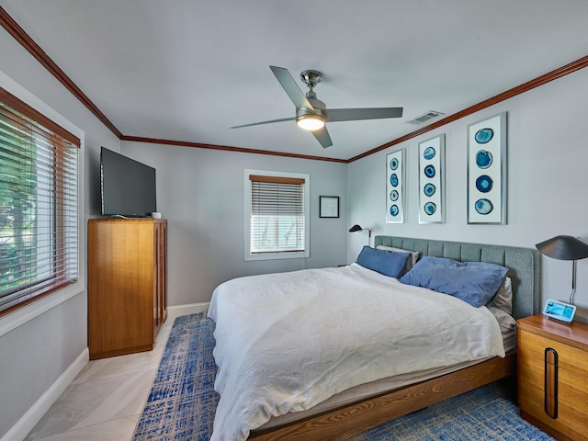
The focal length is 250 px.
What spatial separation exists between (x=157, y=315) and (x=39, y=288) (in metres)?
1.28

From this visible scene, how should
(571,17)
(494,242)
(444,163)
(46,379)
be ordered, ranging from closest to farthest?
(571,17)
(46,379)
(494,242)
(444,163)

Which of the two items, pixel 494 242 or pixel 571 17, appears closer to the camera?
pixel 571 17

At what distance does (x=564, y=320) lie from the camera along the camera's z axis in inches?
70.0

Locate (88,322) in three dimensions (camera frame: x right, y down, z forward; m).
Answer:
(-2.05, 1.01, 2.51)

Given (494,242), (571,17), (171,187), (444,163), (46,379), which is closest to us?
(571,17)

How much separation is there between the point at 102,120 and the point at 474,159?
4011 mm

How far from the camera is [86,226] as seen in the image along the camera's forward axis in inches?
97.7

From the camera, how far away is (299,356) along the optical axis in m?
1.43

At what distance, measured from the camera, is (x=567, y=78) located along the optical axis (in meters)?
1.93

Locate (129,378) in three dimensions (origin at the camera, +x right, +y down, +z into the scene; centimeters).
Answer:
(-147, 141, 224)

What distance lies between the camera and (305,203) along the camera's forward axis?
438cm

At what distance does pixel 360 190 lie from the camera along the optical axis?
436 cm

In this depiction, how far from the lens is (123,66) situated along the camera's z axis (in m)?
1.88

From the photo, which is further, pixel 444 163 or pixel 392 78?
pixel 444 163

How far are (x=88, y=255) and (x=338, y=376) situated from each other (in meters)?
2.59

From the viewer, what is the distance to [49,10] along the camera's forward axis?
1.39m

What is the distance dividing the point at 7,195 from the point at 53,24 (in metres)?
1.06

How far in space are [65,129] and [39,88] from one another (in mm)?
381

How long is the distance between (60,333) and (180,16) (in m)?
2.49

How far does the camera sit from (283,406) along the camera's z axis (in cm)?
128

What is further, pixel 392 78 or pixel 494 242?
pixel 494 242

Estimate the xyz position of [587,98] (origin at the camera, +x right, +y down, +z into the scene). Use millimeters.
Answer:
(2140, -888, 1832)
